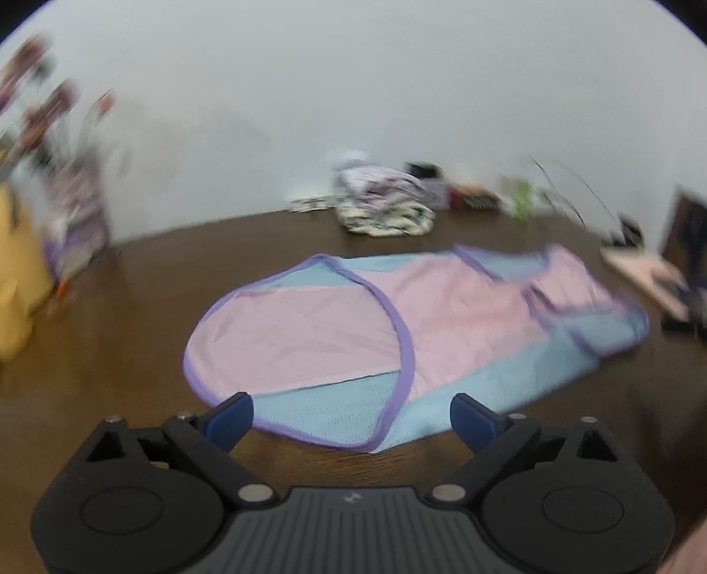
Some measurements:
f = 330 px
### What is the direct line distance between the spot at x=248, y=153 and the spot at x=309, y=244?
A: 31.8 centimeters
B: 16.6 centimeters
A: 31.8 centimeters

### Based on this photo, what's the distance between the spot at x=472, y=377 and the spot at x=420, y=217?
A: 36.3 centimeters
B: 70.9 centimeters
A: 36.3 centimeters

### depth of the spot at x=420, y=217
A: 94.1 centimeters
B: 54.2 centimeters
B: 54.2 centimeters

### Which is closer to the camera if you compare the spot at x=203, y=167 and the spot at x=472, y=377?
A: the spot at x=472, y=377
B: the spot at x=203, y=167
A: the spot at x=472, y=377

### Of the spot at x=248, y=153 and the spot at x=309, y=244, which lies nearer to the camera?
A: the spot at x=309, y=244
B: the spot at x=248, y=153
A: the spot at x=309, y=244

